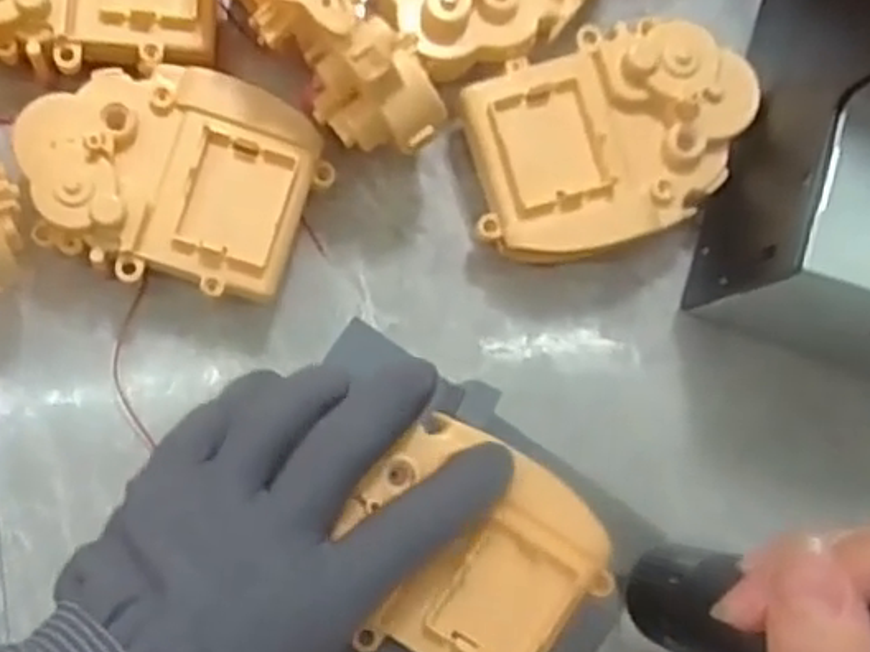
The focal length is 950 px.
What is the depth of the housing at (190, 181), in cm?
32.9
